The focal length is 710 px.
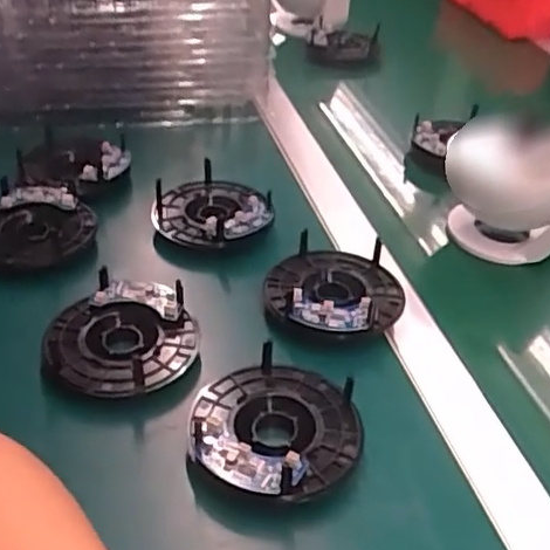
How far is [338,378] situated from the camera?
46.3 cm

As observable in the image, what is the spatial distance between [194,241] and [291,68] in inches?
17.08

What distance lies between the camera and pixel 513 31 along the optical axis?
4.014 feet

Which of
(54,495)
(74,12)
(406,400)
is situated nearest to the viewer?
(54,495)

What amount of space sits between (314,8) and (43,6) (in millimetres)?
449

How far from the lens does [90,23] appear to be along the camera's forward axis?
71.0 centimetres

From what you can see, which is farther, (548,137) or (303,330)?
(548,137)

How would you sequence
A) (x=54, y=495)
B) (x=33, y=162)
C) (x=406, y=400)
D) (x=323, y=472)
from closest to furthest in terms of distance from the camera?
1. (x=54, y=495)
2. (x=323, y=472)
3. (x=406, y=400)
4. (x=33, y=162)

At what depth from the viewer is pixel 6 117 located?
739 millimetres

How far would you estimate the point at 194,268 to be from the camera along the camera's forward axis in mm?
577

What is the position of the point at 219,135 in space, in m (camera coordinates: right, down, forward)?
(-0.059, -0.149, 0.760)

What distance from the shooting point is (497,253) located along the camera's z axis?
24.11 inches

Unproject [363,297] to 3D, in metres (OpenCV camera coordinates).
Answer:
(0.062, 0.016, 0.506)

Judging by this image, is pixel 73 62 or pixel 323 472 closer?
pixel 323 472

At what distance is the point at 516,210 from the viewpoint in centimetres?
60.2

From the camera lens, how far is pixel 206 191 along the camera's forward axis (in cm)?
63.1

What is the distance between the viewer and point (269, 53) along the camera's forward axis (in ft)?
2.443

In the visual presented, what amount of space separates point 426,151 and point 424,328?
25.6 cm

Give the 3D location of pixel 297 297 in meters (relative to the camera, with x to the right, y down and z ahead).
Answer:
(0.016, 0.016, 0.508)

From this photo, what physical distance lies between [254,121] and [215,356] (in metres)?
0.305

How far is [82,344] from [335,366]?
169 mm

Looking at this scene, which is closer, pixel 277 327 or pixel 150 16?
pixel 277 327
